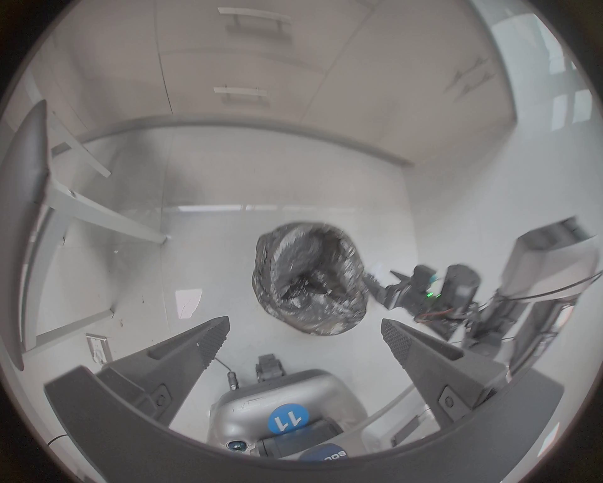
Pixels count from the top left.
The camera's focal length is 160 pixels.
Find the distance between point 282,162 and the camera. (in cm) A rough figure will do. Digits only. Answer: 61
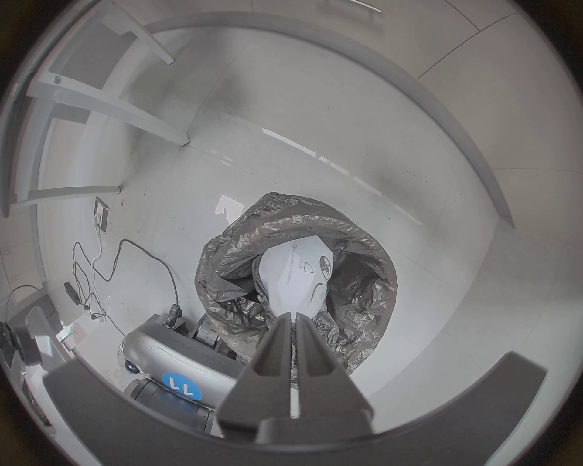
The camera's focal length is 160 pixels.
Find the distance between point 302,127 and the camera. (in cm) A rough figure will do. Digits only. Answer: 35
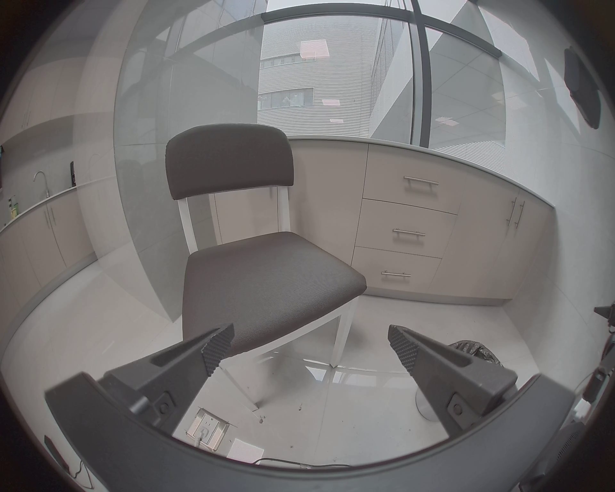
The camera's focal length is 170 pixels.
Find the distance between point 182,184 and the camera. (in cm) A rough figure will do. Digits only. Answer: 36
